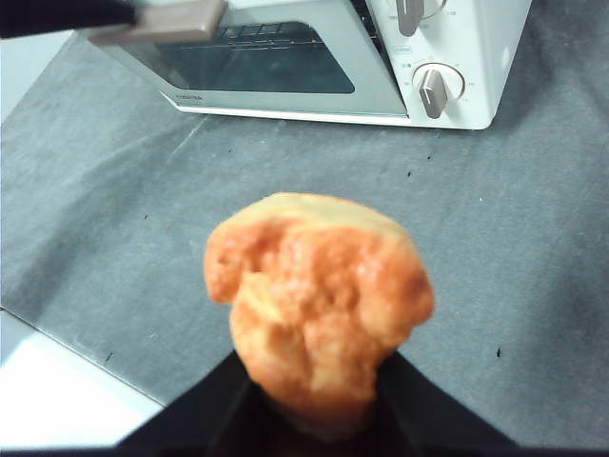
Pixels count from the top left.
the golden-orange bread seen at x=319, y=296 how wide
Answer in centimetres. 4.1
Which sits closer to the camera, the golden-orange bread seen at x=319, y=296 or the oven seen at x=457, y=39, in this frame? golden-orange bread
